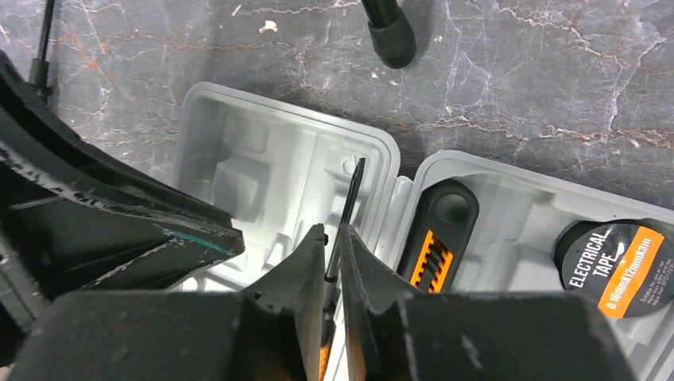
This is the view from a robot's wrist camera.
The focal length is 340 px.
Between the spot at pixel 660,233 and the spot at pixel 277,152, the one that lies farther from the camera is the spot at pixel 277,152.
The distance separating the black-shafted screwdriver seen at 350,193 and the black-and-orange knife seen at 437,230 is roughly 2 inches.
The depth of the spot at pixel 161,280 is 6 inches.
The camera sees the black-shafted screwdriver seen at 350,193 at a depth of 7 inches.
In camera coordinates, the black-and-orange knife seen at 437,230 has a depth of 6 inches.
The depth at the spot at pixel 644,342 is 6 inches.
